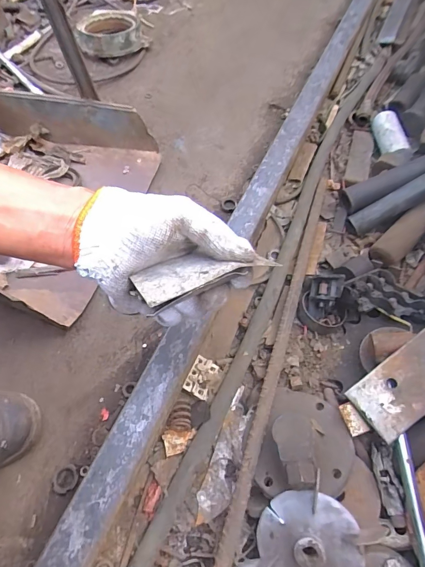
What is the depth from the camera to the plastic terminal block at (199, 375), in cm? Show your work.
Opposite edges: (212, 360), (193, 396)
Real size across the line of sight ≈ 4.7 cm
Apparent size = √((212 − 193)² + (396 − 360)²) = 41 px
Focal length ≈ 360 px
Depth = focal length × real size ÷ apparent size = 360 × 4.7 ÷ 41 = 41.3 cm
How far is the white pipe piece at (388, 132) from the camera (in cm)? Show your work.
Opposite edges: (381, 111), (396, 151)
Real size across the line of sight ≈ 7.5 cm
Apparent size = √((396 − 381)² + (151 − 111)²) = 43 px
Depth = focal length × real size ÷ apparent size = 360 × 7.5 ÷ 43 = 62.8 cm
